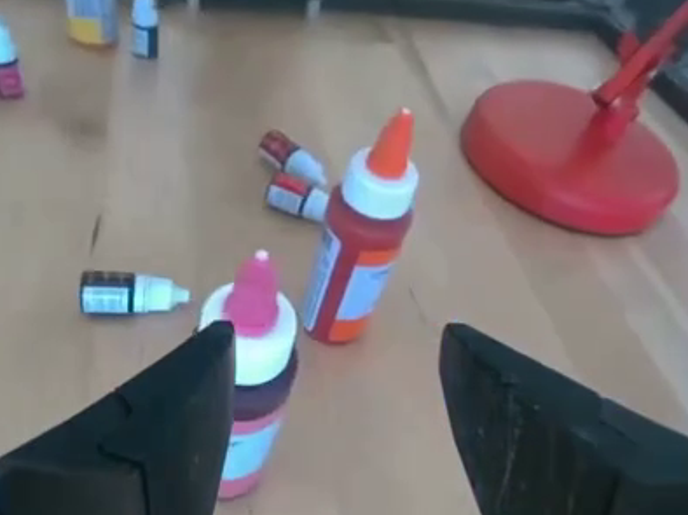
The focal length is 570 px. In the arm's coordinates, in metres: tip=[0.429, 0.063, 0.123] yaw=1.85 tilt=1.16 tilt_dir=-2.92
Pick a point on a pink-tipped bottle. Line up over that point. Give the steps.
Pink-tipped bottle: pixel (248, 301)
Going straight down, the gripper lands: below the image
Gap right in the image ~ -0.019 m
Gap up in the image ~ 0.033 m
Image right, in the arm's axes = (cos(yaw), sin(yaw)) = (cos(1.85), sin(1.85)) = (-0.276, 0.961)
Image up, in the arm's axes = (-sin(yaw), cos(yaw)) = (-0.961, -0.276)
Move = gap right * image right + gap up * image up = -0.019 * (-0.276, 0.961) + 0.033 * (-0.961, -0.276) = (-0.026, -0.027) m
Goal = tip + move = (0.429, 0.063) + (-0.026, -0.027) = (0.403, 0.036) m
Distance to move = sqrt((-0.026)**2 + (-0.027)**2) = 0.037 m
Lined up before the move (within 0.02 m)? 0.037 >= 0.02, so no
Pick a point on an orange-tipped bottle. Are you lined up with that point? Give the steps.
Orange-tipped bottle: pixel (369, 213)
Going straight down, the gripper lands: below the image
Gap right in the image ~ 0.026 m
Gap up in the image ~ 0.104 m
Image right, in the arm's axes = (cos(yaw), sin(yaw)) = (cos(1.85), sin(1.85)) = (-0.276, 0.961)
Image up, in the arm's axes = (-sin(yaw), cos(yaw)) = (-0.961, -0.276)
Move = gap right * image right + gap up * image up = 0.026 * (-0.276, 0.961) + 0.104 * (-0.961, -0.276) = (-0.107, -0.004) m
Goal = tip + move = (0.429, 0.063) + (-0.107, -0.004) = (0.322, 0.059) m
Distance to move = sqrt((-0.107)**2 + (-0.004)**2) = 0.107 m
Lined up (within 0.02 m)? 0.107 >= 0.02, so no
